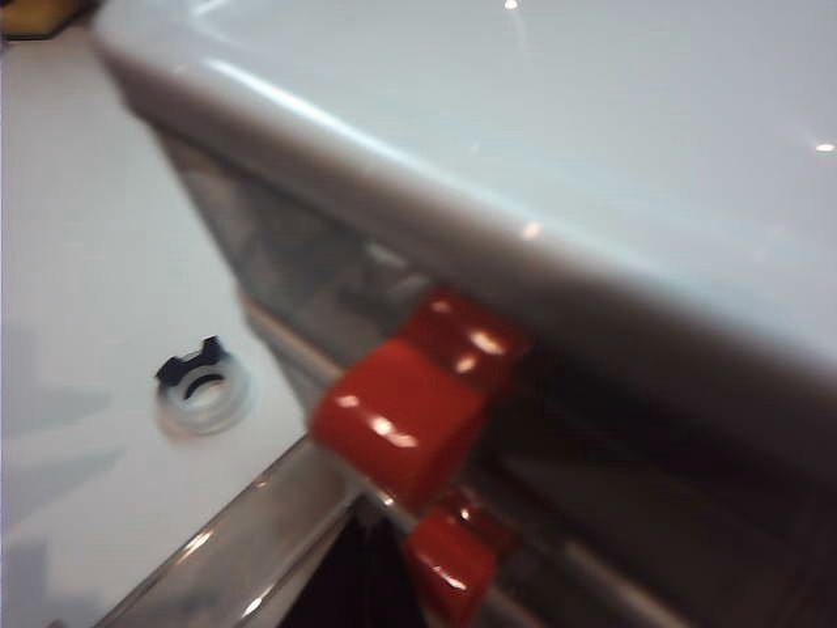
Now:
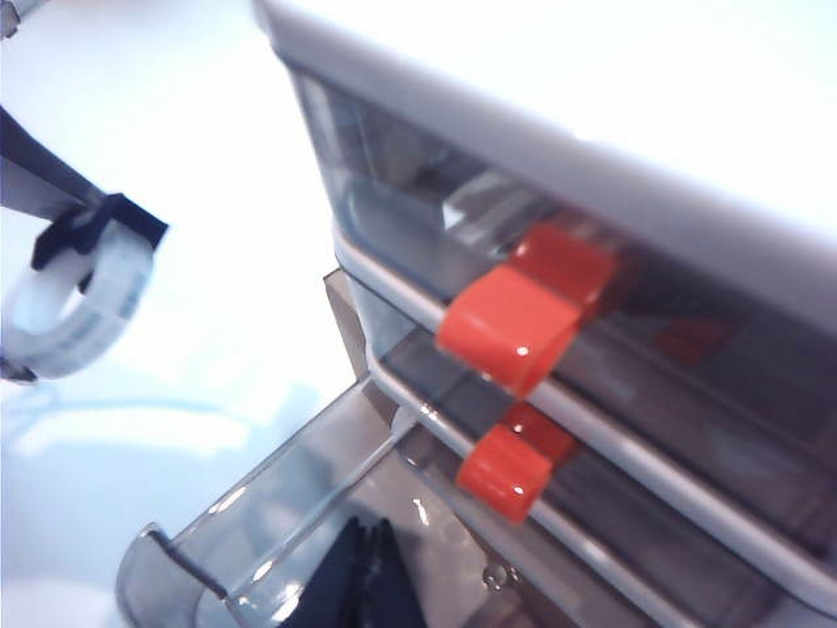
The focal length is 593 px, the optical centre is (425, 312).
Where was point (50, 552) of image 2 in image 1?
out of view
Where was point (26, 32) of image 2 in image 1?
out of view
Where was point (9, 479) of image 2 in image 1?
out of view
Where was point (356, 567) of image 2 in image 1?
on the gripper
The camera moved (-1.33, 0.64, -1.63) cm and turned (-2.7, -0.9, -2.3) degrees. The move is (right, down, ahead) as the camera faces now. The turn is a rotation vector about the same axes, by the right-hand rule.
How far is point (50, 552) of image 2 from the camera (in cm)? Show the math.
Same point in image 1: out of view, so can't triangulate
Depth ≈ 29.3 cm
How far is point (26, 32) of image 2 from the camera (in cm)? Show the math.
Same point in image 1: out of view, so can't triangulate
Depth ≈ 67.5 cm
